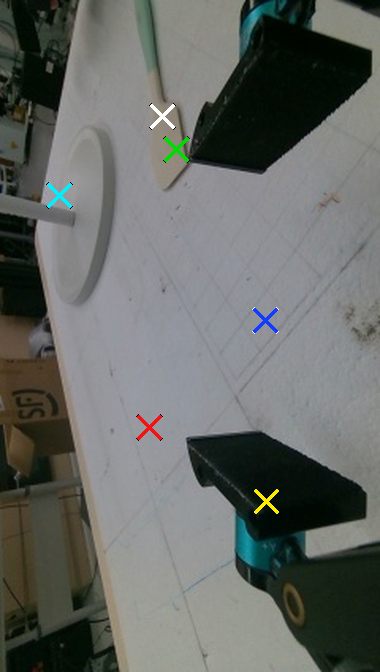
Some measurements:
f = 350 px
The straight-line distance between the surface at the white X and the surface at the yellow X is 29.0 cm.
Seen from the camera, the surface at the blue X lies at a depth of 17.3 cm.
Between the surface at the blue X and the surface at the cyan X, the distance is 43.1 cm.
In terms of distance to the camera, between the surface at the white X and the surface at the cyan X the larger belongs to the surface at the cyan X.
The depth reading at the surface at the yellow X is 6.6 cm.
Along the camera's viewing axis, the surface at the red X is 26.8 cm out.
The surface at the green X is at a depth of 24.9 cm.
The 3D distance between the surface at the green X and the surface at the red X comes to 20.8 cm.
